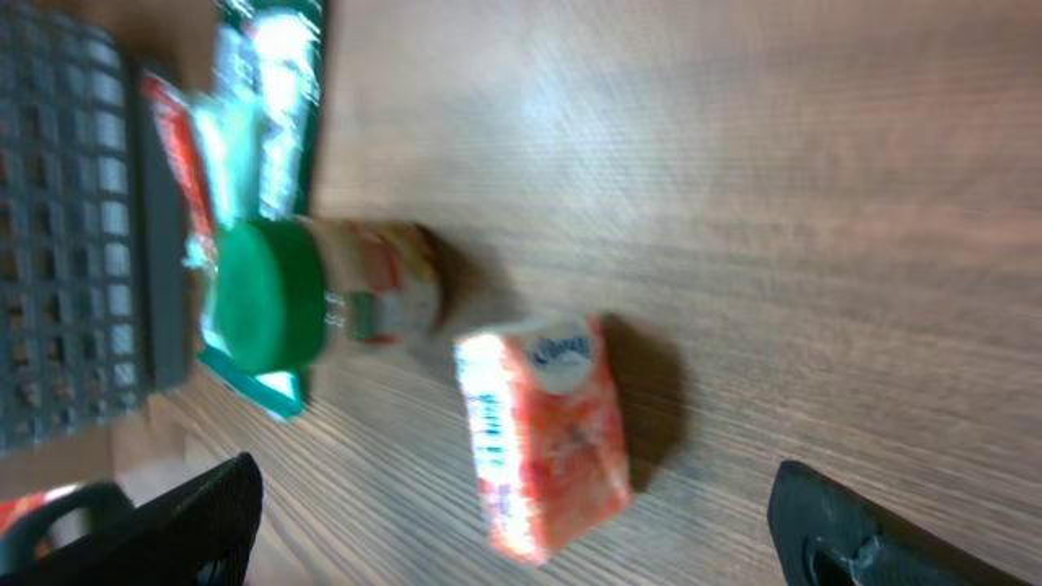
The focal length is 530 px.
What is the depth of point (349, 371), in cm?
32.2
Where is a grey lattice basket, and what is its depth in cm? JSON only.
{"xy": [74, 352], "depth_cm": 43.7}
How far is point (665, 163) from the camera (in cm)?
18.0
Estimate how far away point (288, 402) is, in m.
0.355
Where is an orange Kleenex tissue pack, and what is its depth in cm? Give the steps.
Location: (538, 384)
Edges: (525, 321), (566, 543)
Span in the image = √((566 - 525)² + (543 - 321)²) = 226 px
Physical span ≈ 7.2 cm
Depth = focal length · physical span / span in the image = 530 · 7.2 / 226 = 16.9 cm
